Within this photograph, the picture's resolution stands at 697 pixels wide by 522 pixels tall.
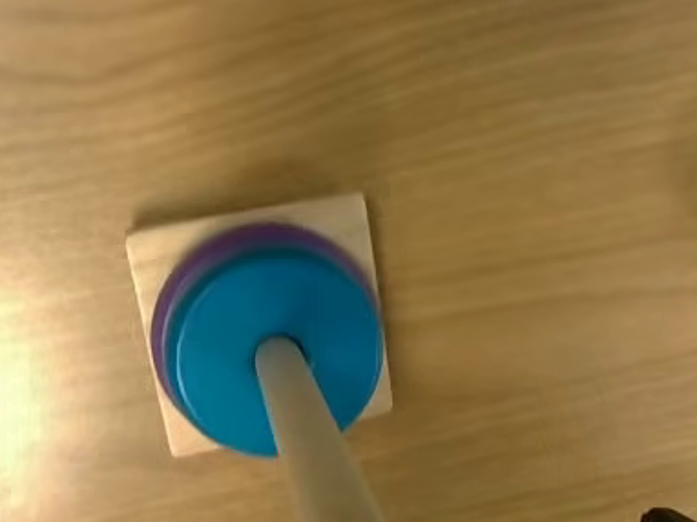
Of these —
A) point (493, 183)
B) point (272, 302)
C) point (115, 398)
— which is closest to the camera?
point (272, 302)

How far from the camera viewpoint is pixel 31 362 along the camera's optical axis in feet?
0.83

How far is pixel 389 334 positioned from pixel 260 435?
8.4 centimetres

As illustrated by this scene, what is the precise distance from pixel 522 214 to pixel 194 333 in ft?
0.48

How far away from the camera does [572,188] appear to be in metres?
0.29

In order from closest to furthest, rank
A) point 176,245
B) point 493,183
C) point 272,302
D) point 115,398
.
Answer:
point 272,302
point 176,245
point 115,398
point 493,183

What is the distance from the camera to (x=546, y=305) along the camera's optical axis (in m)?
0.30

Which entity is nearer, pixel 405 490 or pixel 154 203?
pixel 154 203

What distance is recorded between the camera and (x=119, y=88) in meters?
0.25

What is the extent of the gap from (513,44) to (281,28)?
0.286ft

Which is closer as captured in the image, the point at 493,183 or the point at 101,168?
the point at 101,168

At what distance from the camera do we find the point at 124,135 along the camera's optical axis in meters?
0.25

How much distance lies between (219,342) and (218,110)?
9.1cm

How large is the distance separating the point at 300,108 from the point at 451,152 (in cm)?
6.0

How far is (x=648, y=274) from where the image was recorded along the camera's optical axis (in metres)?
0.30

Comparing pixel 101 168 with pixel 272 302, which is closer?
pixel 272 302

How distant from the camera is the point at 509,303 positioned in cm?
29.3

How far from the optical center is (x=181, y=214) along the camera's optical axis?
10.15 inches

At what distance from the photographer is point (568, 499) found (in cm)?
31.5

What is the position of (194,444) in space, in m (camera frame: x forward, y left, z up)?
(0.253, 0.056, -0.067)

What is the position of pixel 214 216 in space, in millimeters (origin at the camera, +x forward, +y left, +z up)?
(241, 45, 15)

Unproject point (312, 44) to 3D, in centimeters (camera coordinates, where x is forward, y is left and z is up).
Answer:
(25.9, 1.3, 7.6)

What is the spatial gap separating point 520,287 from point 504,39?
95 mm
